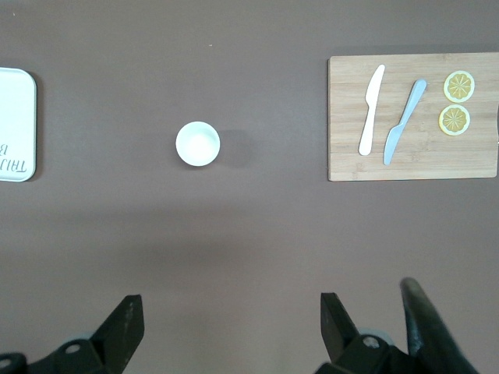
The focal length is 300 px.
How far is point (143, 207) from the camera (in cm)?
61.2
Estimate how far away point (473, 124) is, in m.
0.58
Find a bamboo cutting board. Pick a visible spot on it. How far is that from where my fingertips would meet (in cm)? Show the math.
Where the fingertips would meet: at (231, 298), depth ~ 16.4 cm
Bamboo cutting board: at (426, 153), depth ~ 58.5 cm
Forward = object depth - fingertip depth = 58.5 - 16.4 = 42.1 cm
Right of the fingertips ~ 35.4 cm
Down from the fingertips ~ -12.7 cm
Total distance = sqrt(forward**2 + right**2 + down**2) = sqrt(42.1**2 + 35.4**2 + (-12.7)**2) = 56.5 cm
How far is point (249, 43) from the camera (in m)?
0.58
